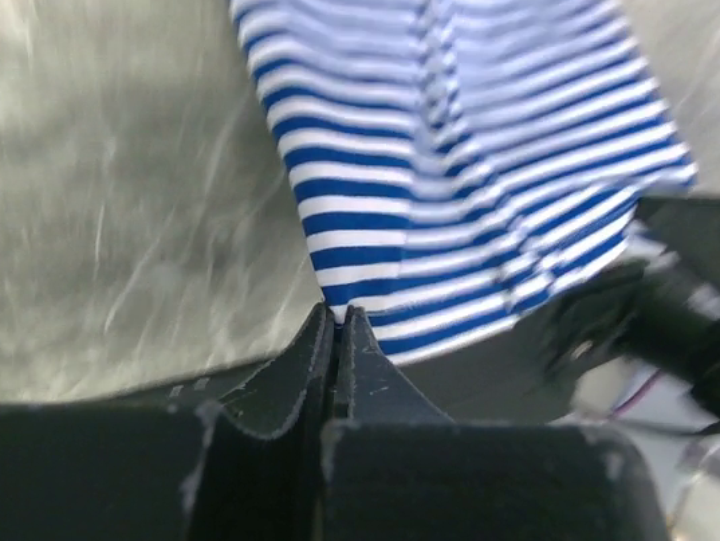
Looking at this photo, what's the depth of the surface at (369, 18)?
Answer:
8.0 in
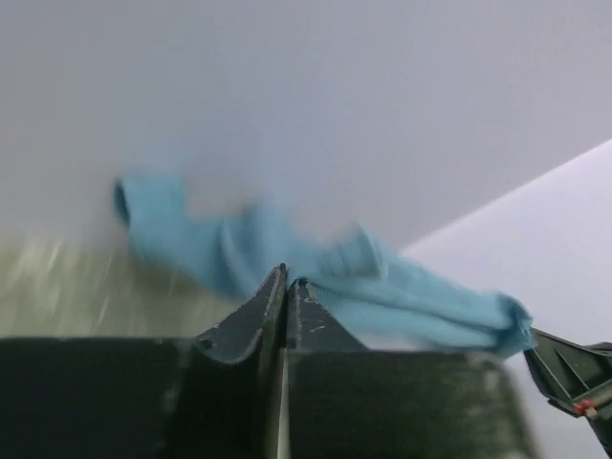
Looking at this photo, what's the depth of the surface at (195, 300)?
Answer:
24.3 in
